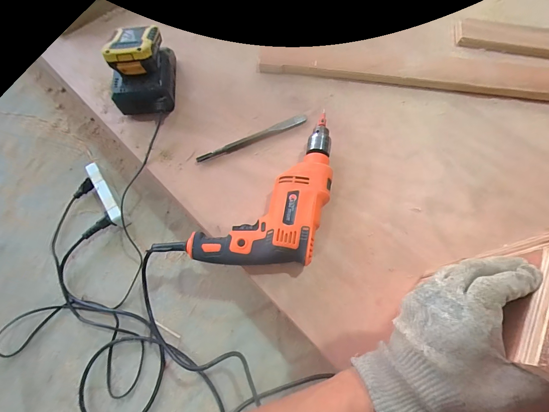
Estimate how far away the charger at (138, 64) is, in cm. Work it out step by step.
Opposite edges: (138, 26), (138, 115)
Actual size ≈ 15.9 cm
Size in pixels = 115 - 26 = 89 px
Focal length ≈ 290 px
Depth = focal length * actual size / size in pixels = 290 * 15.9 / 89 = 51.8 cm
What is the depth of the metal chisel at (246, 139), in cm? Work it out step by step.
Opposite edges: (196, 161), (306, 116)
Actual size ≈ 22.0 cm
Size in pixels = sqrt((306 - 196)^2 + (161 - 116)^2) = 119 px
Depth = focal length * actual size / size in pixels = 290 * 22.0 / 119 = 53.6 cm
